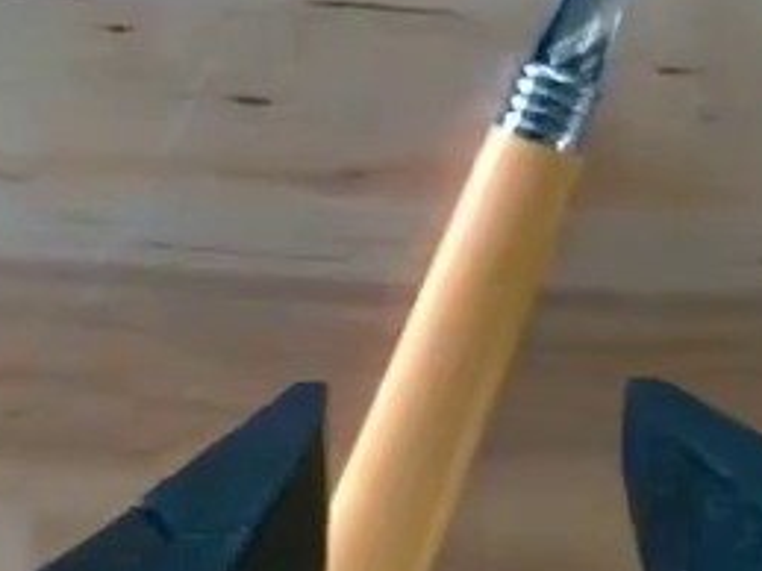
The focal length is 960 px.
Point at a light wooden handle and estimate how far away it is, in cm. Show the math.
Position in the image: (401, 478)
Opposite edges: (373, 409), (475, 447)
Size in the image = √((475 − 373)² + (447 − 409)²) = 109 px
True size ≈ 1.5 cm
Distance = focal length × true size / size in the image = 960 × 1.5 / 109 = 13.2 cm
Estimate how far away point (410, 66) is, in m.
0.127
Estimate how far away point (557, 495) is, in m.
0.147
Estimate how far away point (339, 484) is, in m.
0.137
